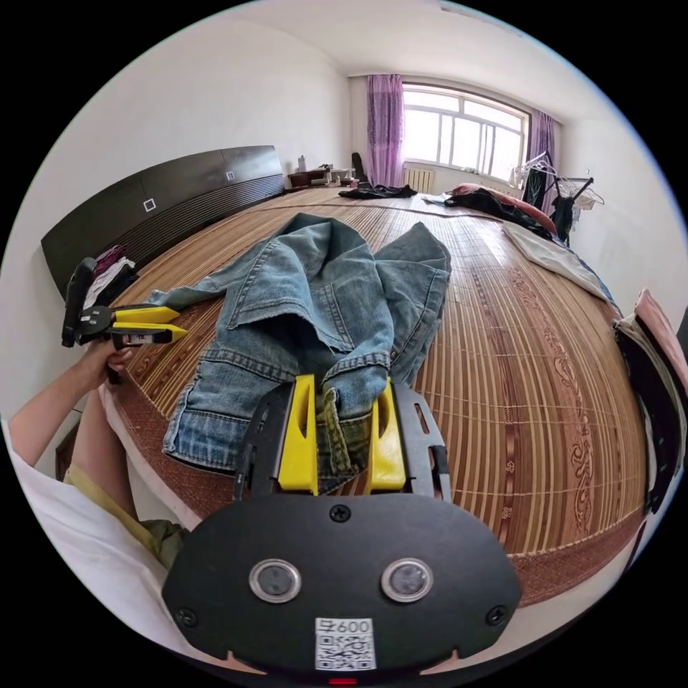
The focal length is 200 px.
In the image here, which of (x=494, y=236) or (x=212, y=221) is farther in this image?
(x=212, y=221)

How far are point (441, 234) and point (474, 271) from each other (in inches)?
12.23

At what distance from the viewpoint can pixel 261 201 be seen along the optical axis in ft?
5.783

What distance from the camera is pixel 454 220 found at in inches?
30.24

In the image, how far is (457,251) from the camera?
0.518 metres

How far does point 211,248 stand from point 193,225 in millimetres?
1006

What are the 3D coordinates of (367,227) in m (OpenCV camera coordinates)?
(0.079, -0.465, 0.660)

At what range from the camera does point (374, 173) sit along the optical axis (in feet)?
11.255

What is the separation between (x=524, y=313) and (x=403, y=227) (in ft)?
1.827

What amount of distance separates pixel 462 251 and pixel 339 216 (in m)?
0.576

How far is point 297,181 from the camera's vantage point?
213.6cm

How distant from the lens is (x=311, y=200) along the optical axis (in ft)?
3.949

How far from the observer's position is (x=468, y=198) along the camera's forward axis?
34.63 inches

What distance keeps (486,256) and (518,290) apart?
0.196m

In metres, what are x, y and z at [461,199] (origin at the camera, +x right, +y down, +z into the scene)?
(0.722, -0.959, 0.919)

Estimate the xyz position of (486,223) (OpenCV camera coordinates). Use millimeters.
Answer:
(689, -638, 723)

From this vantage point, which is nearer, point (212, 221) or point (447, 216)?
point (447, 216)

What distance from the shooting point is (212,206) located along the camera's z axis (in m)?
1.261

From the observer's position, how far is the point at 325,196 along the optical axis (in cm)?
131.7

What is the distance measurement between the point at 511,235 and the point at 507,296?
54.3 centimetres
